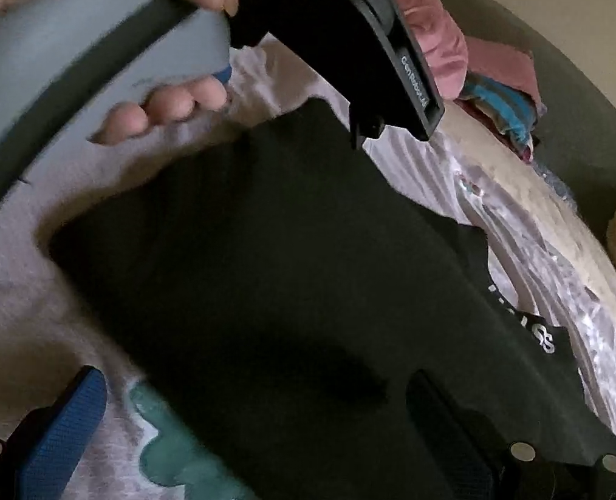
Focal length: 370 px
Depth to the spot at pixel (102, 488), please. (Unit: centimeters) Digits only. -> 7.9
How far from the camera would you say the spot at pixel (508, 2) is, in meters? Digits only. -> 1.488
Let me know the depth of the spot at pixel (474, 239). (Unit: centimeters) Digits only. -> 27.3
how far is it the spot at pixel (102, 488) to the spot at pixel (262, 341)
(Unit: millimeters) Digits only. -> 72
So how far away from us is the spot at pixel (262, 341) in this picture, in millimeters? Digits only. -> 124
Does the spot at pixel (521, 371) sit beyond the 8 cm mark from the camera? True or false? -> True
